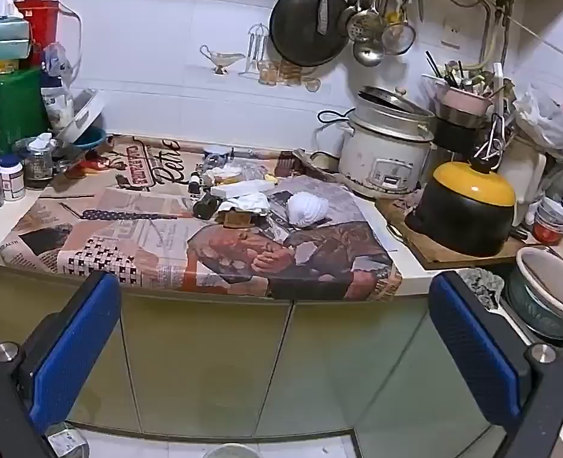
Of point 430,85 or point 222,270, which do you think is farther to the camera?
point 430,85

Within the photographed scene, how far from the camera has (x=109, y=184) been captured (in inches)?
31.95

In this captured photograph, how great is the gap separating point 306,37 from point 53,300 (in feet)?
2.900

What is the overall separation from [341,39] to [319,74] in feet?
0.436

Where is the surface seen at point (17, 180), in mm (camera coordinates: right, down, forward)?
(-573, -81, 650)

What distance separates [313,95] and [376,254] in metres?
0.549

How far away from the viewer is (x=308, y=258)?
0.721 m

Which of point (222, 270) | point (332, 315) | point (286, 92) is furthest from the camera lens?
point (286, 92)

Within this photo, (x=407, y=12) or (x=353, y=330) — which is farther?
(x=407, y=12)

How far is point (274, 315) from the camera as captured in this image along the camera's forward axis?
72.1 cm

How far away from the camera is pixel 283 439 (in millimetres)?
1083

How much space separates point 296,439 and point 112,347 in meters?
0.721

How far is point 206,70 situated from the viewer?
96.6cm

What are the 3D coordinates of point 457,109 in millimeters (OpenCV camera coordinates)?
(530, -340, 975)

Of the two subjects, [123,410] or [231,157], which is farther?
[231,157]

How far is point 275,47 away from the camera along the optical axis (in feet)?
3.154

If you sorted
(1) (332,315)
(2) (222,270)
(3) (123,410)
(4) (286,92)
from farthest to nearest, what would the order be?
(4) (286,92) → (3) (123,410) → (1) (332,315) → (2) (222,270)

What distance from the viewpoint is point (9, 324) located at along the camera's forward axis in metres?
0.648

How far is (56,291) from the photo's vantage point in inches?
24.02

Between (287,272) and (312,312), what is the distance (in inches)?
4.68

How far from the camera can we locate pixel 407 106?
875 mm

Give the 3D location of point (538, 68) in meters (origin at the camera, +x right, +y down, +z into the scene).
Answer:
(0.917, -0.517, 0.978)

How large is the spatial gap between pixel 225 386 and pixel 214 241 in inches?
15.30
